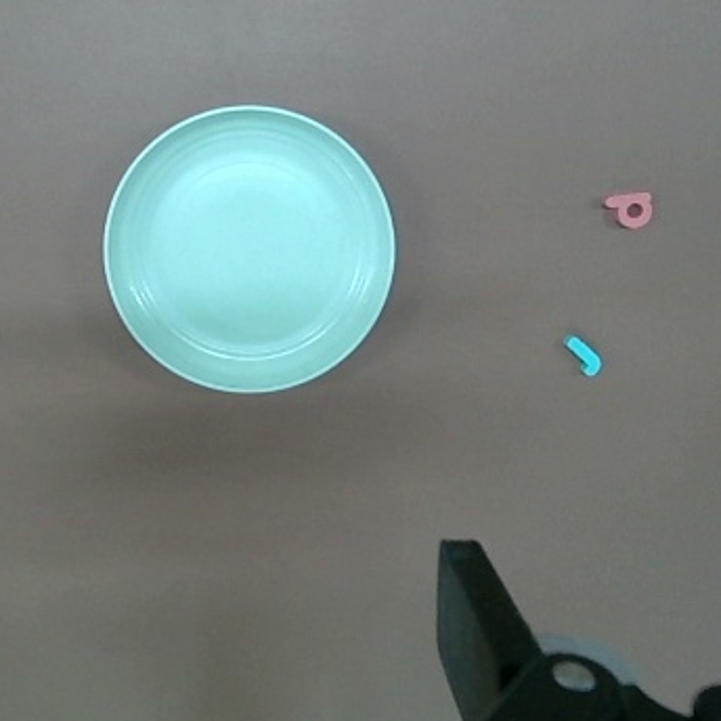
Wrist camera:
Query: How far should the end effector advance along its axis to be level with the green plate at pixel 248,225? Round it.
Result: about 16 inches
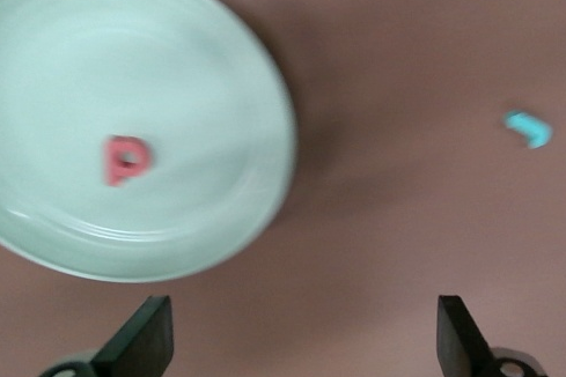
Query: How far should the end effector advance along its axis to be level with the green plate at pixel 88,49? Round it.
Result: about 4 inches
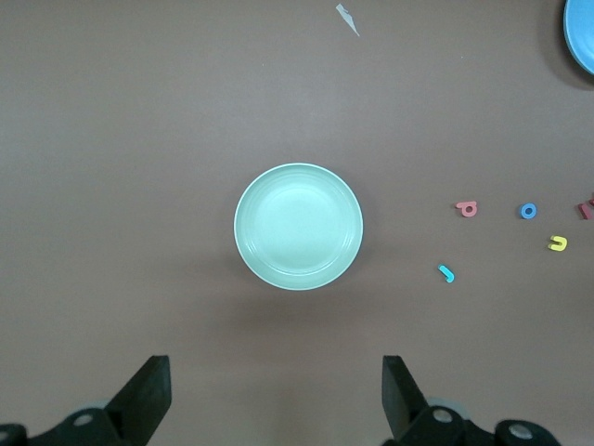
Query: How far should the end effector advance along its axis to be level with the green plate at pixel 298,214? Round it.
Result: about 16 inches
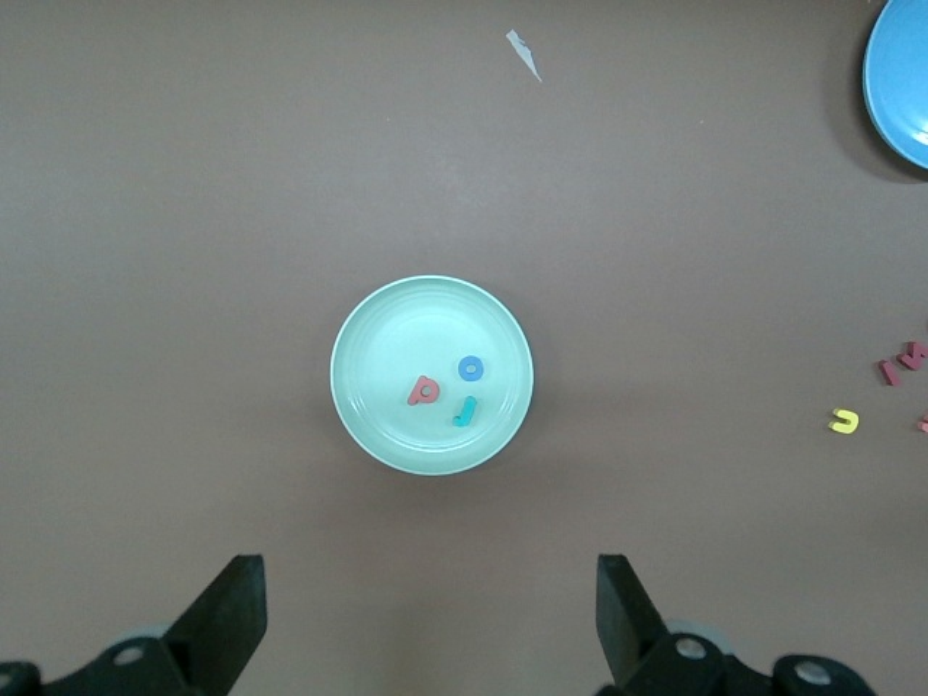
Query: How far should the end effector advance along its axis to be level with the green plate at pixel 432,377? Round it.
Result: about 16 inches
